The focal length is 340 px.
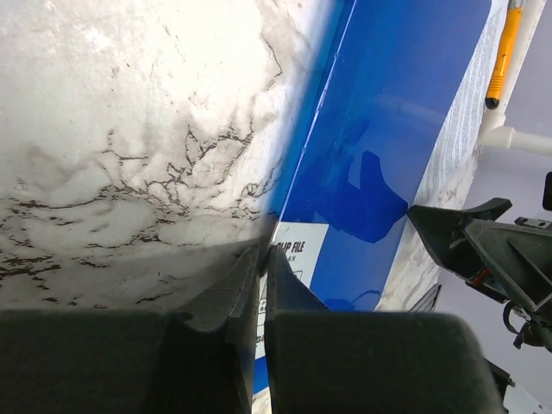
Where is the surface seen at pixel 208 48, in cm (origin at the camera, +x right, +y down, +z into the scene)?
(-2.1, -4.9, 10.1)

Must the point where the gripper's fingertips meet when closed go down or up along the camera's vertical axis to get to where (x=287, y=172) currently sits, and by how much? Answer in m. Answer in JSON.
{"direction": "up", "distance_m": 0.036}

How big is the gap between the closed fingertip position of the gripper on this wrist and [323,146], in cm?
6.1

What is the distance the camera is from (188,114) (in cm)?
10.3

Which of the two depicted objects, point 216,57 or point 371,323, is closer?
point 371,323

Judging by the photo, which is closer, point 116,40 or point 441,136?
point 116,40

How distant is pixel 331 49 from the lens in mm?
150

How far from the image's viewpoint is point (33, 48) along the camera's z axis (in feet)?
0.225

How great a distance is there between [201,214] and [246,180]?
0.078 feet

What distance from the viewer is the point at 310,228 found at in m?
0.183

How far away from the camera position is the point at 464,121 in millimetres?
413

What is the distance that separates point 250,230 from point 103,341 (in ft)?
0.379

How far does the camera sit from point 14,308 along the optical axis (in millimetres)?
81

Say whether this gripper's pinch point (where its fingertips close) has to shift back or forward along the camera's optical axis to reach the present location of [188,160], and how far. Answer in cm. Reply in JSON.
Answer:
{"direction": "back", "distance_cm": 4.0}

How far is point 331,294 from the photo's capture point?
24.7 centimetres

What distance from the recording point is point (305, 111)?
0.151 metres

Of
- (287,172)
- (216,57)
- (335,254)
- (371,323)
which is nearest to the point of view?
(371,323)

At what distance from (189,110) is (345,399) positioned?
9.4 centimetres

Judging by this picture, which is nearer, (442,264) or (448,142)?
(442,264)

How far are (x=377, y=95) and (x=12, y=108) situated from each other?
0.176 m

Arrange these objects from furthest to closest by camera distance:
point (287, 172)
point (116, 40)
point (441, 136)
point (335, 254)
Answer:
point (441, 136)
point (335, 254)
point (287, 172)
point (116, 40)

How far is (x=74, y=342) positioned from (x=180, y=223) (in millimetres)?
85

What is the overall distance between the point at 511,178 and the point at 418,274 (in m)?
0.354

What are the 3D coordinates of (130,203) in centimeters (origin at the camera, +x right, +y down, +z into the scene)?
(-4.3, -0.2, 9.7)

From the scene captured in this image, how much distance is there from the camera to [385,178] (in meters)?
0.254

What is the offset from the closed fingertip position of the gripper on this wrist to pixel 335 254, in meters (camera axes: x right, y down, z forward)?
(0.044, 0.010, 0.076)

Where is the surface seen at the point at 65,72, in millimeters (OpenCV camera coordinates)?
(-47, -31, 74)
